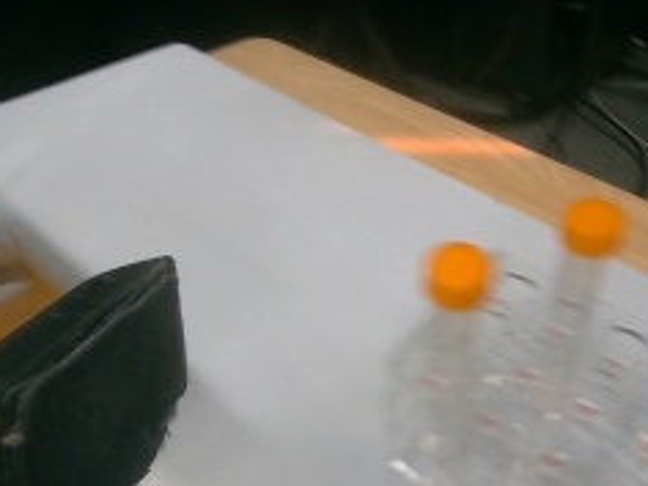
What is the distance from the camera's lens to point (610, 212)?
18.9 cm

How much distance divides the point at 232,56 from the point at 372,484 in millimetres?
516

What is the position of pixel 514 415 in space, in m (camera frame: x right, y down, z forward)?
(0.064, 0.058, 0.194)

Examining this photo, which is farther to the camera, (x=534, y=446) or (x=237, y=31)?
(x=237, y=31)

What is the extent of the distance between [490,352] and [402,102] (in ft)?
1.237

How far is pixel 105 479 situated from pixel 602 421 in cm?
16.7

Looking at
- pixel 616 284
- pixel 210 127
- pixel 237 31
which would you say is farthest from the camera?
pixel 237 31

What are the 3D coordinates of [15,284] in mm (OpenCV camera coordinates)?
(-116, 16, 245)

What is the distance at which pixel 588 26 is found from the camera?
57.14 inches

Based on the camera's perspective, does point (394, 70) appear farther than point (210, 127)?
Yes

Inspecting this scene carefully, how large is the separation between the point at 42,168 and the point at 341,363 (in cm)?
29.5

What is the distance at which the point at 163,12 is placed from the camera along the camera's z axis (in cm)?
135.8

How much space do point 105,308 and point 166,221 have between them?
34.5 centimetres

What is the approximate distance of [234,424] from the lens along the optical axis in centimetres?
28.6

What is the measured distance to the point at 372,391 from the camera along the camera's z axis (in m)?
0.291

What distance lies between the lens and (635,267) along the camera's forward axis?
36.1cm

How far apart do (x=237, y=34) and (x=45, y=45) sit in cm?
47.2

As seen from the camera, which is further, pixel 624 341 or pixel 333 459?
pixel 333 459

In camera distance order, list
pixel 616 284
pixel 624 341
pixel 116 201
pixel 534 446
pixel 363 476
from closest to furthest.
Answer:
1. pixel 534 446
2. pixel 624 341
3. pixel 363 476
4. pixel 616 284
5. pixel 116 201

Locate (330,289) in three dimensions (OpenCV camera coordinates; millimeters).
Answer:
(5, 27, 347)

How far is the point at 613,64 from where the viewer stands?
1787mm

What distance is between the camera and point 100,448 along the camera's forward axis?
7.1cm

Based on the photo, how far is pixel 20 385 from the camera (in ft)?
0.200
